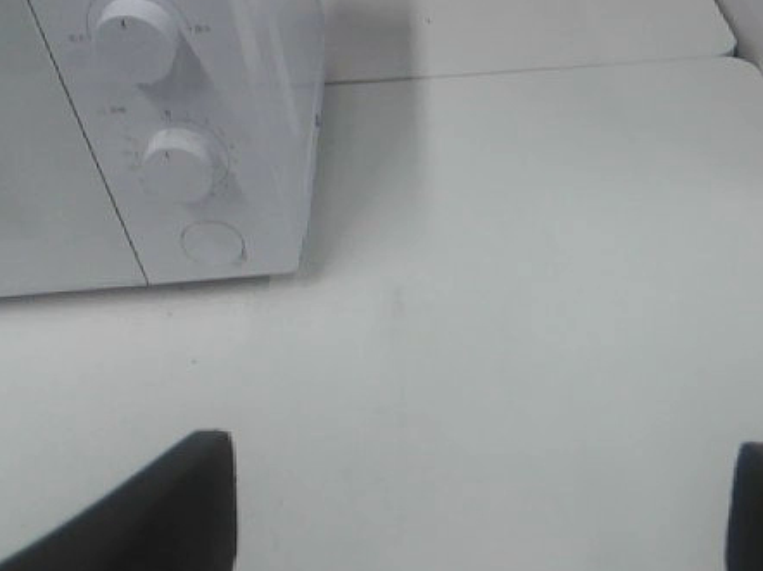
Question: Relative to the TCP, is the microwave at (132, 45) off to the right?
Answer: no

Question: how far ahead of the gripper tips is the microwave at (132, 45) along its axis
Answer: 0.316 metres

